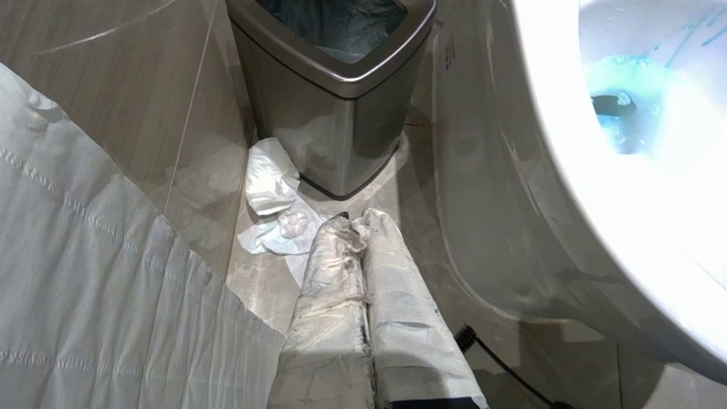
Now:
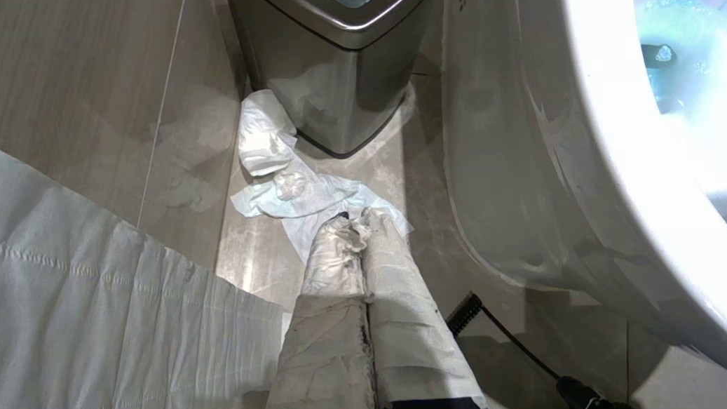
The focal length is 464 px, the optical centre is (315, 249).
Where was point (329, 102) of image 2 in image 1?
[329, 148]
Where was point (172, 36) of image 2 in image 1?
[192, 88]
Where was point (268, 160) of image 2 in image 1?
[273, 200]
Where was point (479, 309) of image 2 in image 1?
[474, 341]
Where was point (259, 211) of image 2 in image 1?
[264, 248]
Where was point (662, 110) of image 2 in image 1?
[625, 150]
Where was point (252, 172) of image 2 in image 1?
[258, 211]
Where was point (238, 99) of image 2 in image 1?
[246, 147]
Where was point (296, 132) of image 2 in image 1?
[299, 176]
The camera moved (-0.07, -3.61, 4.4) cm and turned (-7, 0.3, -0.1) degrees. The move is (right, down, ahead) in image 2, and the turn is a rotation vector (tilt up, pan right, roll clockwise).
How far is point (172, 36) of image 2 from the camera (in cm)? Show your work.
In image 1: (192, 88)
Lens distortion: small
With the camera's turn undone = (192, 88) rotated by (7, -0.3, 0.1) degrees = (183, 21)
Shift in y = 21 - 36 = -15 px
Pixels from centre = 21 - 249 = -228 px
Depth = (focal length * move down - pixels from centre * move ahead) / shift = (464 * (-3.61) - (-228) * 4.4) / (-15) = (-1675.04 - (-1003.2)) / (-15) = -671.84 / (-15) = 44.8 cm
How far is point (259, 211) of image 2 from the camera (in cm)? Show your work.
In image 1: (264, 248)
Lens distortion: small
With the camera's turn undone = (264, 248) rotated by (7, -0.3, 0.1) degrees = (261, 191)
Shift in y = 191 - 211 = -20 px
Pixels from centre = 191 - 249 = -58 px
Depth = (focal length * move down - pixels from centre * move ahead) / shift = (464 * (-3.61) - (-58) * 4.4) / (-20) = (-1675.04 - (-255.2)) / (-20) = -1419.84 / (-20) = 71.0 cm
